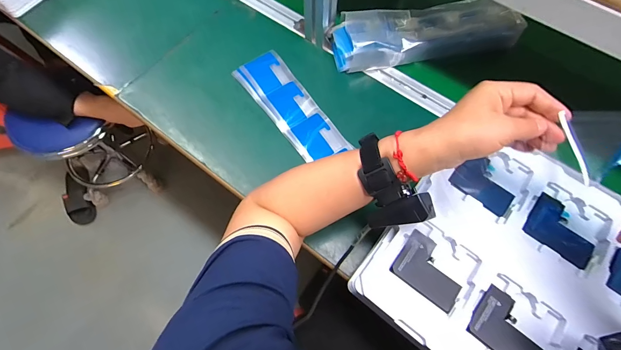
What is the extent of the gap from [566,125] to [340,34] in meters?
0.36

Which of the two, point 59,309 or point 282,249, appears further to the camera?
point 59,309

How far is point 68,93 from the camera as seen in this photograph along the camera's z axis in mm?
842

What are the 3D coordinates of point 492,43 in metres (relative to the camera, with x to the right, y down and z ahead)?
(0.313, -0.227, 0.538)

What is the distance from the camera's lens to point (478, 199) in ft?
1.29

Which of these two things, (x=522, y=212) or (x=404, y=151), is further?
(x=522, y=212)

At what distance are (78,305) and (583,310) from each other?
1.43m

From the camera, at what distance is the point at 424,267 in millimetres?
362

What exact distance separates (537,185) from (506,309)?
0.16 metres

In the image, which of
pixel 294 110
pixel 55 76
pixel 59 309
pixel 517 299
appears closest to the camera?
pixel 517 299

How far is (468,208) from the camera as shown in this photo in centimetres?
38.6

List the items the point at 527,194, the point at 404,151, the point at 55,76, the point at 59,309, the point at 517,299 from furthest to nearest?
the point at 59,309 > the point at 55,76 > the point at 527,194 > the point at 517,299 > the point at 404,151

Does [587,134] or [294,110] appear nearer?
[587,134]

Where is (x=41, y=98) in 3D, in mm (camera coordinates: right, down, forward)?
(-723, -206, 837)

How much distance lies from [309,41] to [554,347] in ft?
1.82

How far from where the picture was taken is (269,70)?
535 millimetres

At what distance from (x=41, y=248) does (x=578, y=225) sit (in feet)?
5.07

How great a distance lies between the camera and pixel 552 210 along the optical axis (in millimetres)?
378

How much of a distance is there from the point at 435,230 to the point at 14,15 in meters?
0.82

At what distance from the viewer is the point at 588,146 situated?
1.055 ft

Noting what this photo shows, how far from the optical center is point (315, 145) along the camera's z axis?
48.9cm

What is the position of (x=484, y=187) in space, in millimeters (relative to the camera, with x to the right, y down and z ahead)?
(220, 15, 396)

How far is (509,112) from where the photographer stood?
12.13 inches
